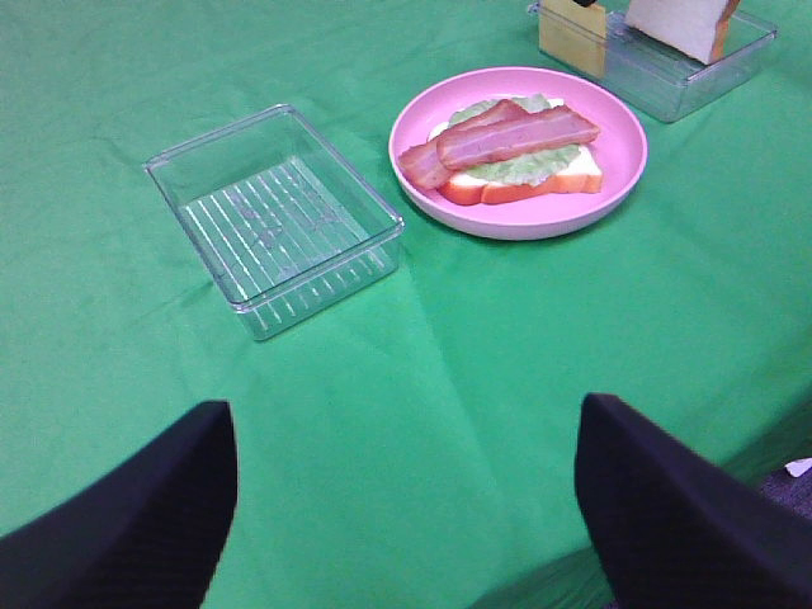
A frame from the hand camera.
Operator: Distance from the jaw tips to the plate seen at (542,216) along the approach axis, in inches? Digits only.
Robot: 15.0
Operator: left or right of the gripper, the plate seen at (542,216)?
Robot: right
